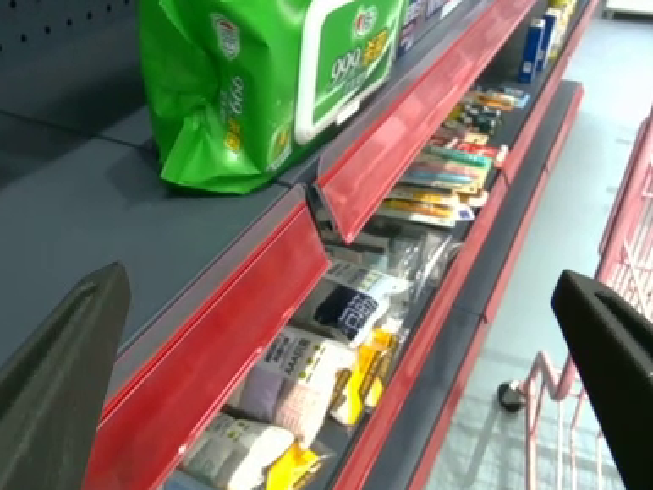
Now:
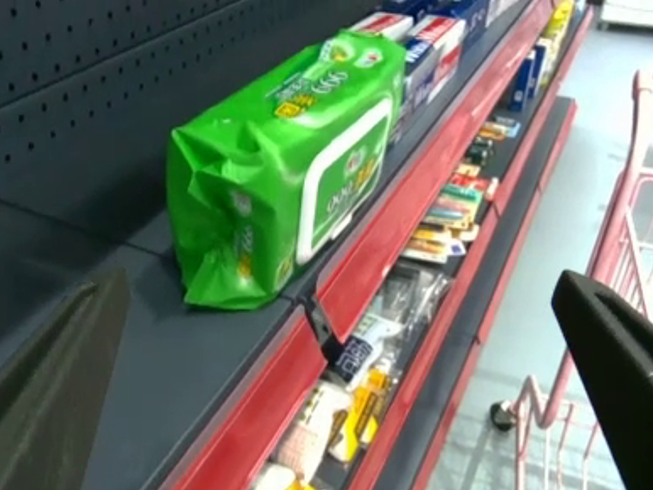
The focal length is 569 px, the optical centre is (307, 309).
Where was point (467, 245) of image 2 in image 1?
[476, 211]
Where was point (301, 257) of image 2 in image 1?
[301, 133]
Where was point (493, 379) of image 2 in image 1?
[500, 360]
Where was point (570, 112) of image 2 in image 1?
[577, 96]
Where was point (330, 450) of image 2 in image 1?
[332, 412]
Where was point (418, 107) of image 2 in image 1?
[431, 16]
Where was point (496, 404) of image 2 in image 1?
[504, 384]
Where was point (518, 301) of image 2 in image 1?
[526, 282]
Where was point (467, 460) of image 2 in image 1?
[474, 442]
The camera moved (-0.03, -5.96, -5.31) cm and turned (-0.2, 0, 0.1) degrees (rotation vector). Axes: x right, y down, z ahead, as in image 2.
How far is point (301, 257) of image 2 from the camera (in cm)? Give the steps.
Same point in image 1: (301, 133)
Lens distortion: small
With the camera's turn undone = (301, 133) rotated by (0.2, 0, -0.1) degrees = (301, 131)
Parallax in y = 131 - 257 = -126 px
Pixels from centre = 131 - 309 = -178 px
Depth = (focal length * move down - pixels from centre * move ahead) / parallax = (569 * (-5.96) - (-178) * (-5.31)) / (-126) = (-3391.24 - 945.18) / (-126) = -4336.42 / (-126) = 34.4 cm
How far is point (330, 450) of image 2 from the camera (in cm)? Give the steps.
Same point in image 1: (332, 412)
Lens distortion: small
With the camera's turn undone = (332, 412) rotated by (0.2, 0, -0.1) degrees = (332, 410)
Parallax in y = 410 - 450 = -40 px
Pixels from centre = 410 - 309 = 101 px
Depth = (focal length * move down - pixels from centre * move ahead) / parallax = (569 * (-5.96) - 101 * (-5.31)) / (-40) = (-3391.24 - (-536.31)) / (-40) = -2854.93 / (-40) = 71.4 cm
